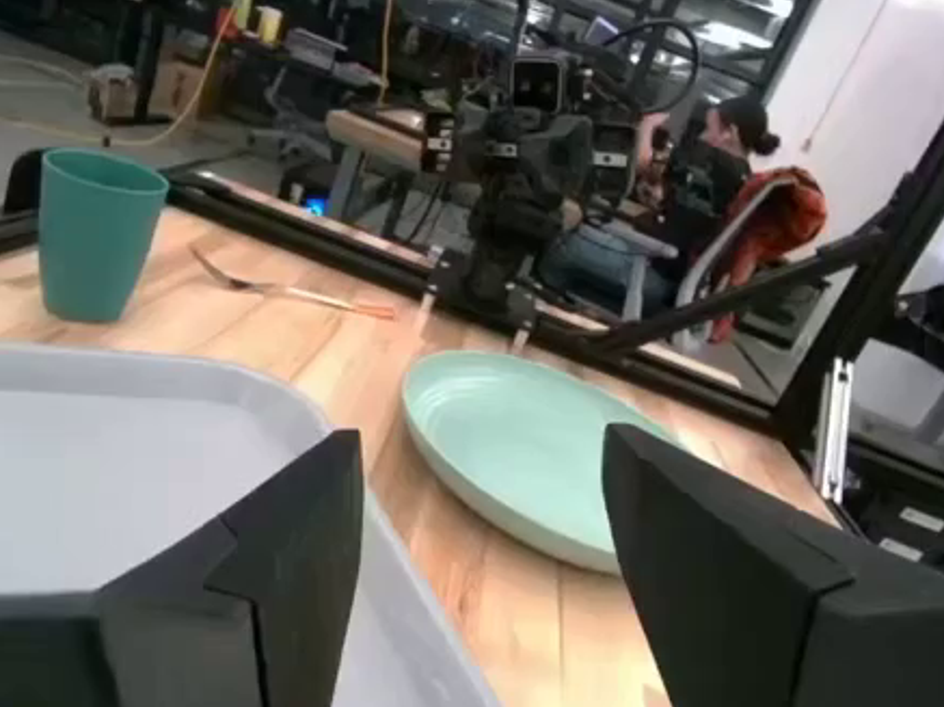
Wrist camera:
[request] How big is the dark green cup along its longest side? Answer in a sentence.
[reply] Measured end to end, the dark green cup is approximately 11.8 cm.
